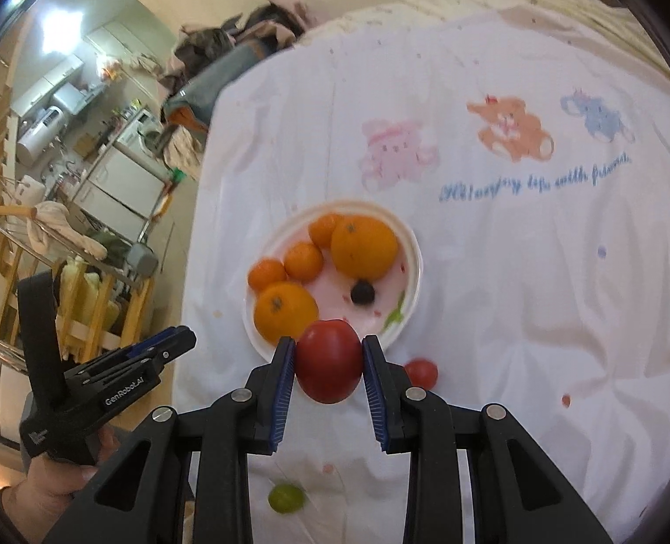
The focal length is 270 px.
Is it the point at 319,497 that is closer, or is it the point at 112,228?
the point at 319,497

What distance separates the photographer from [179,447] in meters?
0.059

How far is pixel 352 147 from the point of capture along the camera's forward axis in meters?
0.365

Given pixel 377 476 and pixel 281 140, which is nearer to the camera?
pixel 377 476

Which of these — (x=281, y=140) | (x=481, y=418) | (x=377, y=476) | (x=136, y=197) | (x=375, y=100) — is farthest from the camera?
(x=136, y=197)

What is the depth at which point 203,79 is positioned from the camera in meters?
0.445

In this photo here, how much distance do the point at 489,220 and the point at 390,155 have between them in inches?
6.47

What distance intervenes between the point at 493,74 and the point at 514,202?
0.936ft

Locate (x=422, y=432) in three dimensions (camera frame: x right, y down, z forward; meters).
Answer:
(0.024, 0.043, 0.061)

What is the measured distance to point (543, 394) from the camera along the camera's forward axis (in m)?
0.142

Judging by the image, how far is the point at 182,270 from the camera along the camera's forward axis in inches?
55.77

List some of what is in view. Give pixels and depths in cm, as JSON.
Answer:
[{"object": "tablecloth", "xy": [536, 291], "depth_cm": 18.2}, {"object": "small red cherry tomato", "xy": [421, 373], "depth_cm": 18.9}, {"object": "green grape", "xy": [286, 499], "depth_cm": 16.7}, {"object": "white bowl", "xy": [409, 238], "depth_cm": 25.1}]

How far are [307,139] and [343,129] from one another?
0.065 metres

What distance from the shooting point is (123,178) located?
6.025 feet

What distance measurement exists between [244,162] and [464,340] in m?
0.436

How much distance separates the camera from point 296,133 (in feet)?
1.438

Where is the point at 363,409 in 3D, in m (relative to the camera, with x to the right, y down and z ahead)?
(0.025, 0.119, 0.212)

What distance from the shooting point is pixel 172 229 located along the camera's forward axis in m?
1.773
